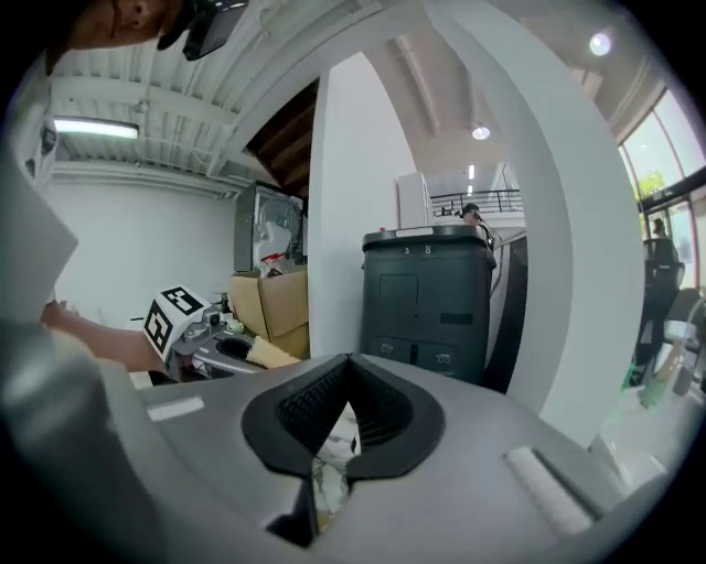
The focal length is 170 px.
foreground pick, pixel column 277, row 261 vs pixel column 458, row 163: Pixel column 277, row 261.
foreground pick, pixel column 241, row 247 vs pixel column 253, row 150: Pixel column 241, row 247.
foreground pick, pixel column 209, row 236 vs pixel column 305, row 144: Pixel column 305, row 144.
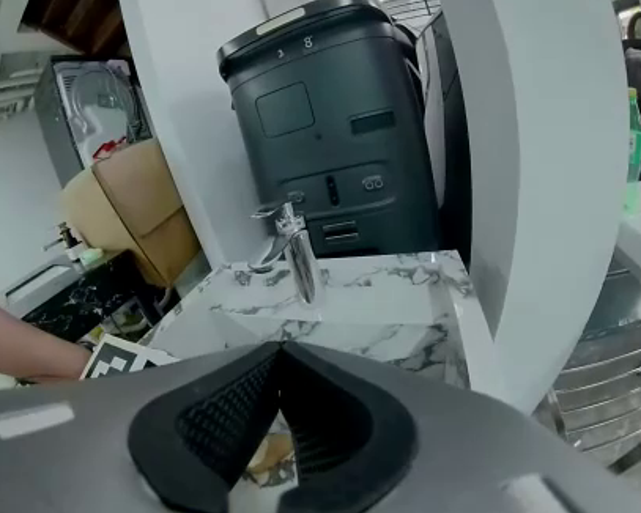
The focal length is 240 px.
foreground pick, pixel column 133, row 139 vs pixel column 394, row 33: Pixel column 394, row 33.
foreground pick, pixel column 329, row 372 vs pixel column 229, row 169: Pixel column 329, row 372.
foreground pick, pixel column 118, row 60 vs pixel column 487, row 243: Pixel column 487, row 243.
